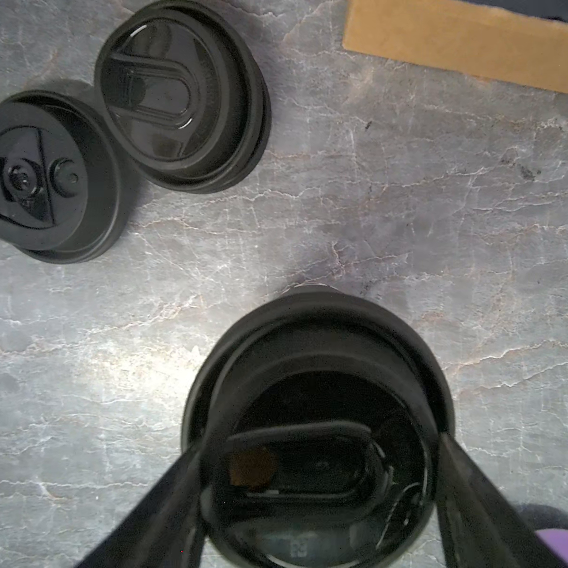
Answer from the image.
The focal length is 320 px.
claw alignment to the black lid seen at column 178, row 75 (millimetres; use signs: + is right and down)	-70, -99
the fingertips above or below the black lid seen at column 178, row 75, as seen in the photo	below
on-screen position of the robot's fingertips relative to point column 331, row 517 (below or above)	above
